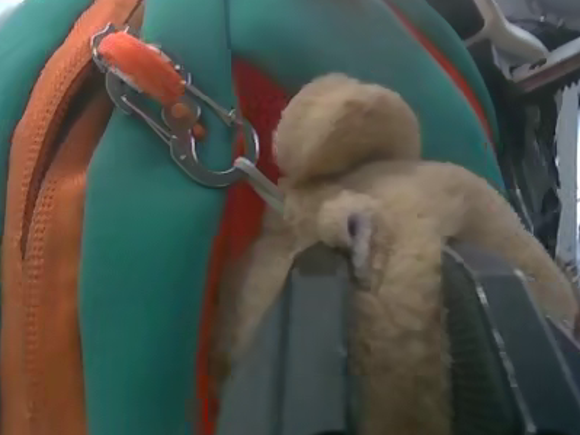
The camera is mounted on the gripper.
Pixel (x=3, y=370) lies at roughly 0.108m from the camera.
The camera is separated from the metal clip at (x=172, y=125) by 0.106m.
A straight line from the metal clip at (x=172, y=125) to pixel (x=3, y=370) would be 0.055m long.
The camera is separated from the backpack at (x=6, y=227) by 0.108m.
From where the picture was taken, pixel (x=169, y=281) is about 0.100m away.
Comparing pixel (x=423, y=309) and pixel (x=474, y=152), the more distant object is pixel (x=474, y=152).
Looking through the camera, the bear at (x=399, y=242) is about 0.089m away.
